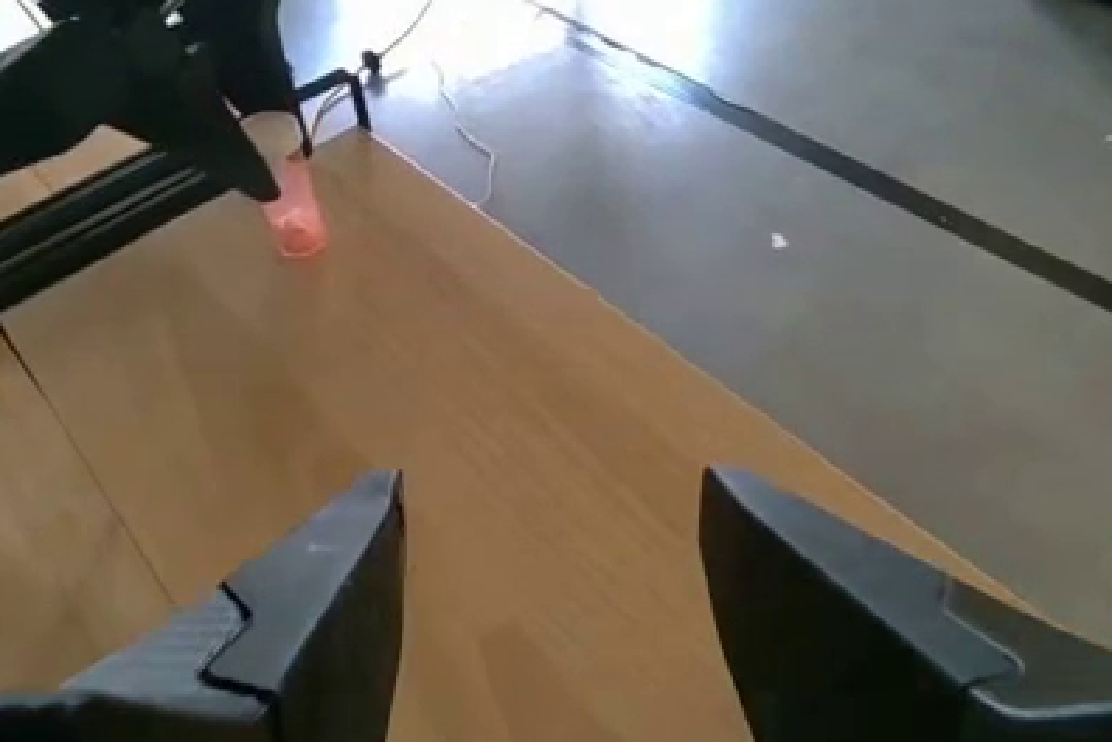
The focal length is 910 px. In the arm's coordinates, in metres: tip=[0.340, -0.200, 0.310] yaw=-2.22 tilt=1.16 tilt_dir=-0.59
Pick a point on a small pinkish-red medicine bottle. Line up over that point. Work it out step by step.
Small pinkish-red medicine bottle: at (296, 220)
Going straight down, the gripper lands: below the image
Offset right in the image ~ -0.112 m
Offset up in the image ~ 0.264 m
Image right, in the arm's axes = (cos(yaw), sin(yaw)) = (cos(-2.22), sin(-2.22)) = (-0.605, -0.797)
Image up, in the arm's axes = (-sin(yaw), cos(yaw)) = (0.797, -0.605)
Move = offset right * image right + offset up * image up = -0.112 * (-0.605, -0.797) + 0.264 * (0.797, -0.605) = (0.278, -0.070) m
Goal = tip + move = (0.340, -0.200) + (0.278, -0.070) = (0.618, -0.270) m
Length of the move = sqrt(0.278**2 + (-0.070)**2) = 0.287 m
Lined up already (within 0.02 m)? 0.287 >= 0.02, so no
